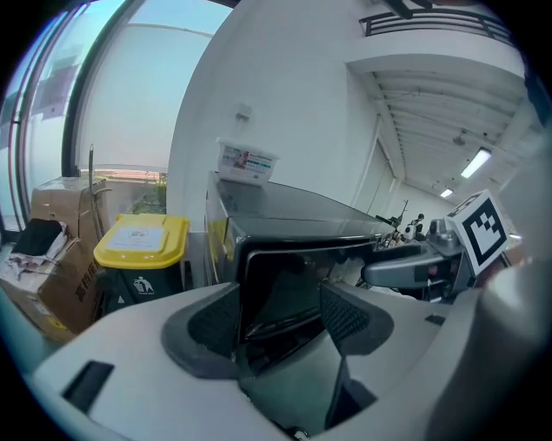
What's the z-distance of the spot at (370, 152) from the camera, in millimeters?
1666 mm
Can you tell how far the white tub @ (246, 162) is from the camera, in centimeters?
29.4 cm
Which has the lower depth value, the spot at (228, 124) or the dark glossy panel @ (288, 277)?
the dark glossy panel @ (288, 277)
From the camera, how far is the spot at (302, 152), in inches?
40.6 in
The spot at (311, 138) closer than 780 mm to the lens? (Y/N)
N
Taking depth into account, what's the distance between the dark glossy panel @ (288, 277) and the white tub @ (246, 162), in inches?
11.0 in
